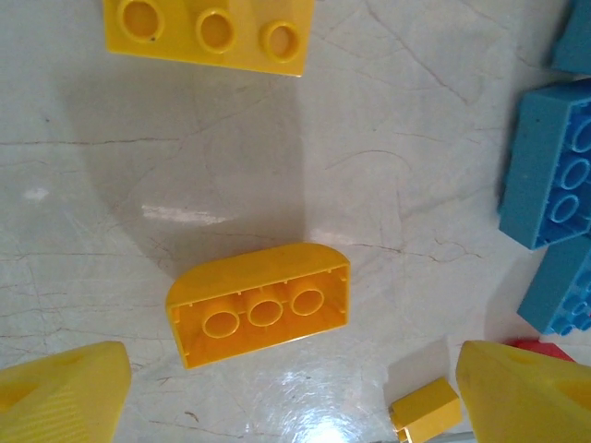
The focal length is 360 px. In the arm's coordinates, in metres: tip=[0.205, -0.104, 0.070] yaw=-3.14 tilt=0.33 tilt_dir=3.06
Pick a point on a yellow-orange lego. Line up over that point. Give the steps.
Yellow-orange lego: at (233, 306)
Spot straight below the gripper: (257, 278)
Gap right in the picture ≈ -0.009 m
Gap up in the picture ≈ -0.010 m
Picture right, in the arm's axes = (cos(yaw), sin(yaw)) = (cos(-3.14), sin(-3.14)) = (-1.000, -0.002)
Picture up, in the arm's axes = (-sin(yaw), cos(yaw)) = (0.002, -1.000)
Move = gap right · picture right + gap up · picture up = -0.009 · (-1.000, -0.002) + (-0.010) · (0.002, -1.000) = (0.009, 0.010) m
Target = tip + move = (0.205, -0.104) + (0.009, 0.010) = (0.214, -0.094) m
Distance to move = √(0.009² + 0.010²) = 0.013 m
Lined up before moving (within 0.02 m)? 0.013 < 0.02, so yes
